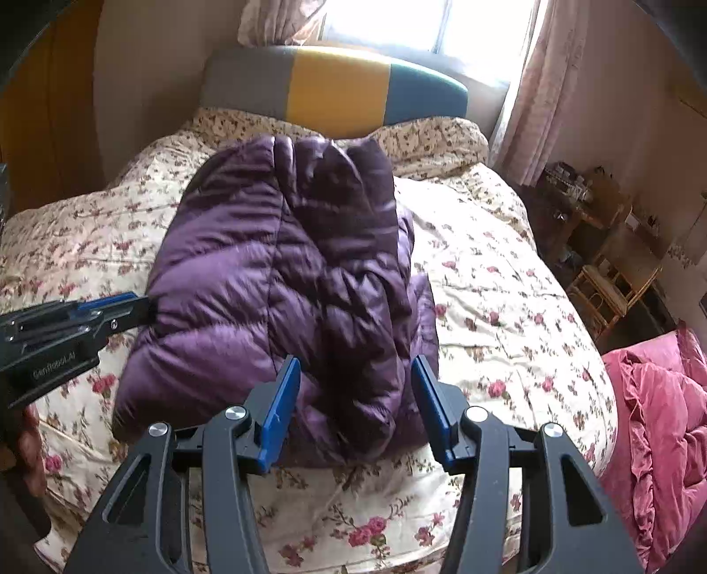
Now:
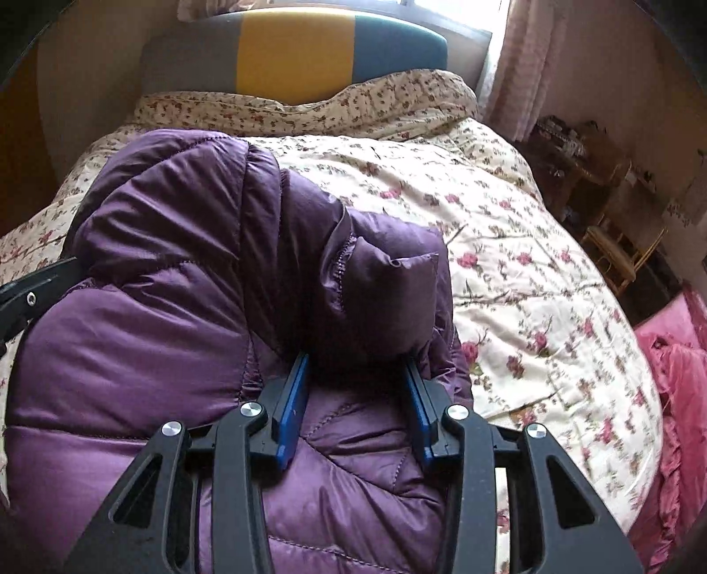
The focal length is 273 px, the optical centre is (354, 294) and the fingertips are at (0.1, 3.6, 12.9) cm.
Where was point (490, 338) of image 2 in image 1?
[455, 305]
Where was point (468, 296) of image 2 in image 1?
[444, 282]
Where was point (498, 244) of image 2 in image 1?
[474, 258]
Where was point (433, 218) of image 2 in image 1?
[429, 237]
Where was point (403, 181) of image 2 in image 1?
[415, 211]
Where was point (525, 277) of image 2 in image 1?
[489, 279]
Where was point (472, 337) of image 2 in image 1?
[442, 302]
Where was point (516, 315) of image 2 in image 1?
[477, 298]
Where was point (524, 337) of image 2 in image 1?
[481, 311]
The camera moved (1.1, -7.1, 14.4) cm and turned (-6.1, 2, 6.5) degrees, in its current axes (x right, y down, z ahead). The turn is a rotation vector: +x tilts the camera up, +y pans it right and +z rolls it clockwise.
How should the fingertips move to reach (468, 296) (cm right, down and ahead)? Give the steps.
Same point in image 1: (444, 282)
Lens distortion: small
With the camera's turn undone = (444, 282) rotated by (6.1, -2, -6.5) degrees = (431, 243)
Shift in y = 243 - 296 = -53 px
Pixels from centre = 243 - 294 = -51 px
Depth = (focal length * move down - pixels from centre * move ahead) / shift = (273 * (-7.1) - (-51) * 14.4) / (-53) = (-1938.3 - (-734.4)) / (-53) = -1203.9 / (-53) = 22.7 cm
Right of the camera: about 10.1 cm
Down from the camera: about 0.1 cm
From the fingertips = (right, down, depth) - fingertips = (10.1, 0.1, 22.7) - (0.1, 3.6, 12.9) = (10.0, -3.5, 9.8) cm
Would closing now pinch that exact spot? no
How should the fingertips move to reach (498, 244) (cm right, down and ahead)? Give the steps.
Same point in image 1: (474, 258)
Lens distortion: too large to triangulate
Depth by eye: about 27.8 cm
Right of the camera: about 16.5 cm
Down from the camera: about -5.7 cm
From the fingertips = (right, down, depth) - fingertips = (16.5, -5.7, 27.8) - (0.1, 3.6, 12.9) = (16.4, -9.3, 14.9) cm
Would closing now pinch that exact spot? no
